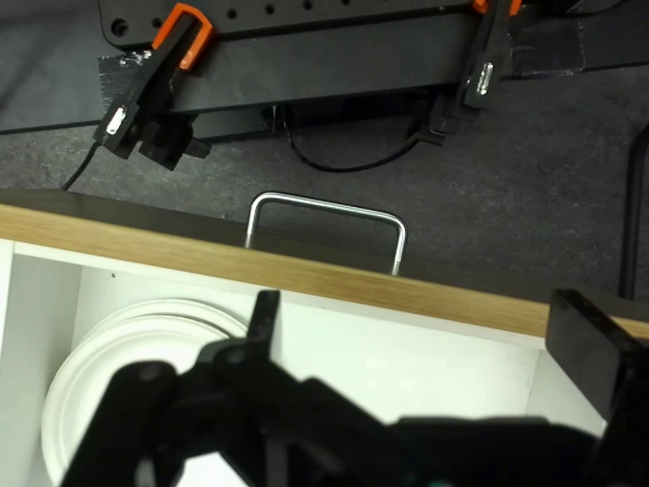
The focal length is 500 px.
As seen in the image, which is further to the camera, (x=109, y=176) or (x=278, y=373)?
(x=109, y=176)

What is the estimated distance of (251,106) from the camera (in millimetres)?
354

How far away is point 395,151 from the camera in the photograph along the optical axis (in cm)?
106.1

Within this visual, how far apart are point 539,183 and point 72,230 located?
100.7 cm

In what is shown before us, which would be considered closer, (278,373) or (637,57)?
(278,373)

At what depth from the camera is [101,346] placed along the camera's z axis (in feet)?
1.161

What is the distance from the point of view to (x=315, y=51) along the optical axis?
34.1cm

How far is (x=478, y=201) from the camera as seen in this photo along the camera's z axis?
3.511ft

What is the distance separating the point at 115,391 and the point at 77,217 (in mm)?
187

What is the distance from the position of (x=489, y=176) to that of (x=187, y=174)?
65.3 centimetres

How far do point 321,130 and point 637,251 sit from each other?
71.7 cm

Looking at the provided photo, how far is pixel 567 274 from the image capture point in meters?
1.076

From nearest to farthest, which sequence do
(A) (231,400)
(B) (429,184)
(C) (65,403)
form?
(A) (231,400), (C) (65,403), (B) (429,184)

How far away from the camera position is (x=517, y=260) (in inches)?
42.41

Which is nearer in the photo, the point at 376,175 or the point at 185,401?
the point at 185,401

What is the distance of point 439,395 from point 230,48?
30.1cm

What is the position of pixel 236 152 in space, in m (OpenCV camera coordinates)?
(-0.192, -0.198, 1.074)

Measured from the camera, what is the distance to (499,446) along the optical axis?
3.53 inches

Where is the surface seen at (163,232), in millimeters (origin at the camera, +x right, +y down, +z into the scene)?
(-87, -6, 266)

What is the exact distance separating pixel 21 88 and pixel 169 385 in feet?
1.081

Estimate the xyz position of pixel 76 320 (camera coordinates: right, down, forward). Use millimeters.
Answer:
(-195, 60, 386)

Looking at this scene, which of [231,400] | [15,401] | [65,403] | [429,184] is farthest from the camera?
[429,184]

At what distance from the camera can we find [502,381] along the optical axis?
15.32 inches
